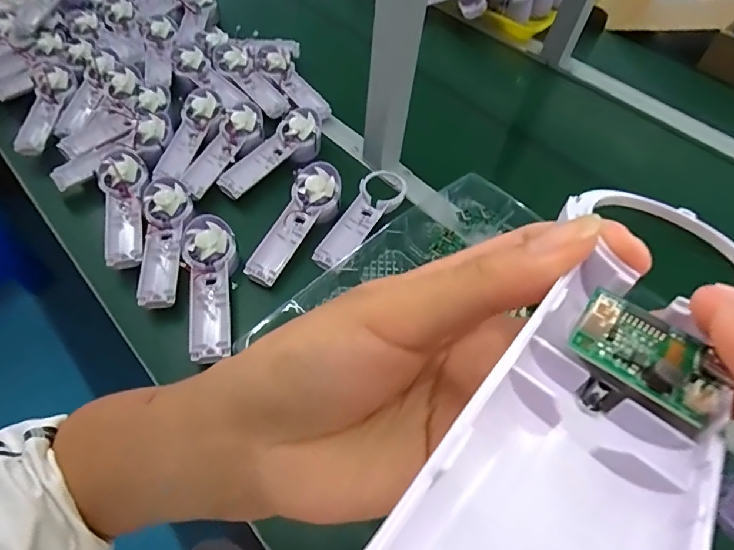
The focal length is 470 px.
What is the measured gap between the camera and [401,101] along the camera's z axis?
593 mm

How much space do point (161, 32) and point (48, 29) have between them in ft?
0.637

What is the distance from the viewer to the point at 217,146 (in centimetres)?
64.9

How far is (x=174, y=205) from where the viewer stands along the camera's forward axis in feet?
1.848

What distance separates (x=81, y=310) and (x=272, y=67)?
94.9 centimetres

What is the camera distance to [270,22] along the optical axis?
3.982ft

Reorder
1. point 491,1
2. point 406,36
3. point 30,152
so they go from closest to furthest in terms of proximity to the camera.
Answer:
1. point 406,36
2. point 30,152
3. point 491,1

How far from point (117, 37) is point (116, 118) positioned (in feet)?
0.830

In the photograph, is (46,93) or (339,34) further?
(339,34)

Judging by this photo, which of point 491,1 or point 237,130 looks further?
point 491,1

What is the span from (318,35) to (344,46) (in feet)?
0.241

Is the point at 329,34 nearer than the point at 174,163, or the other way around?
the point at 174,163

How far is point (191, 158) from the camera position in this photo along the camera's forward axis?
64.2cm

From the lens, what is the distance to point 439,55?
918 mm

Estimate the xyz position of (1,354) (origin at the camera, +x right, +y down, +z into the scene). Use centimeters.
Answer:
(-102.5, 22.1, 122.4)

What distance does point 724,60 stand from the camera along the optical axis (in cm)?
85.4

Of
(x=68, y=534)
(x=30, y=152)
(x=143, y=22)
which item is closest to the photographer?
(x=68, y=534)

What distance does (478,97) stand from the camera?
3.185 feet

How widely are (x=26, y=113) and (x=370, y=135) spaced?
1.670 feet

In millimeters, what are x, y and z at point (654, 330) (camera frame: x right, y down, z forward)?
(69, 13, 119)

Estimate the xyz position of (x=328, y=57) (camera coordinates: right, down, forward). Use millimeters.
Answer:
(-105, -574, 1222)

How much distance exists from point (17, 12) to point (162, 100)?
0.373 meters

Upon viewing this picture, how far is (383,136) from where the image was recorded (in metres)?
0.620
